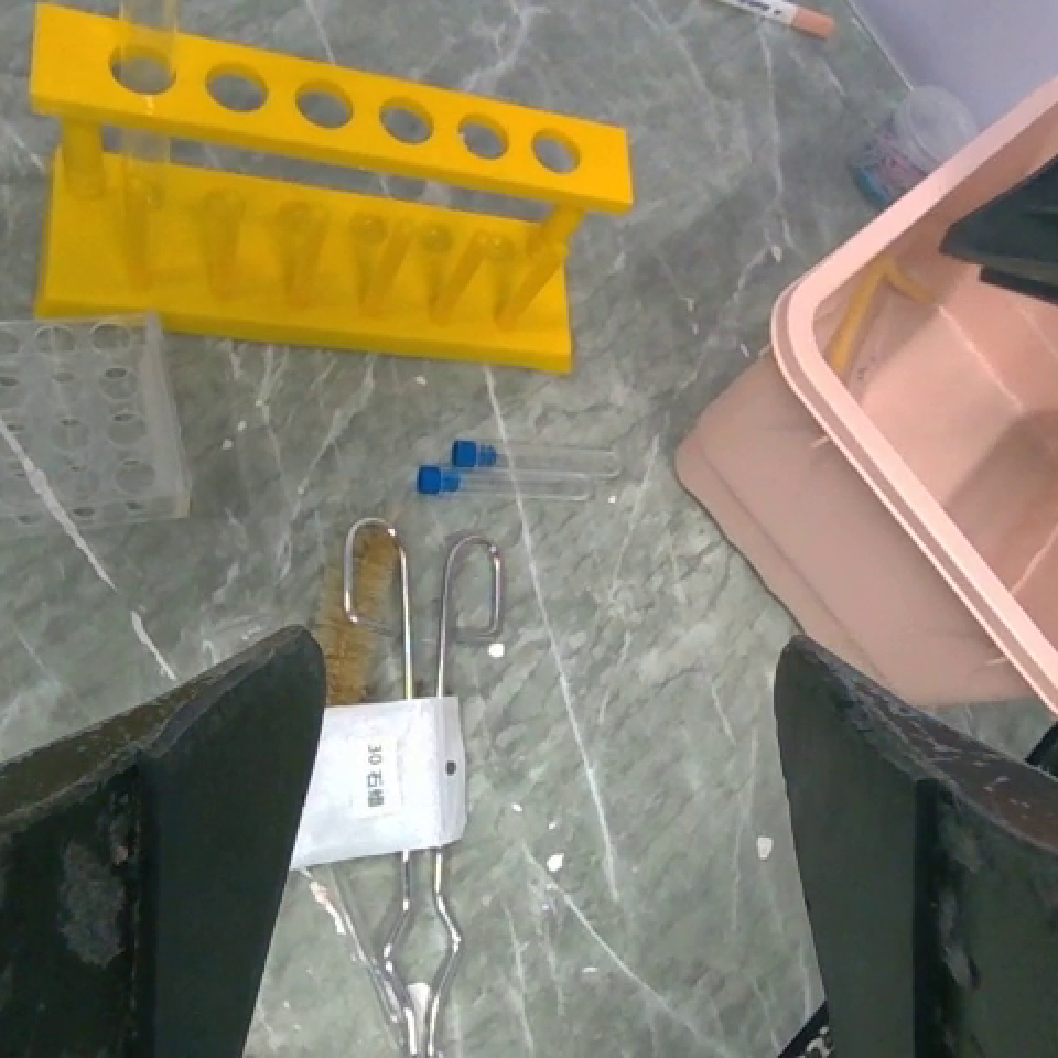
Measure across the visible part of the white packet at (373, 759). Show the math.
Real span ~ 5.8 cm
Endpoints: (368, 703), (382, 854)
Apparent span = sqrt((382 - 368)**2 + (854 - 703)**2) = 152 px
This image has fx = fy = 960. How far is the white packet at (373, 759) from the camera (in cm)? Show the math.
Depth = focal length * real span / apparent span = 960 * 5.8 / 152 = 36.6 cm
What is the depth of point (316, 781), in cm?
35.6
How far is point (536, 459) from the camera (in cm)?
46.1
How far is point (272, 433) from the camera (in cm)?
41.3
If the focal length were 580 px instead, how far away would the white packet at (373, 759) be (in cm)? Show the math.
Depth = focal length * real span / apparent span = 580 * 5.8 / 152 = 22.1 cm
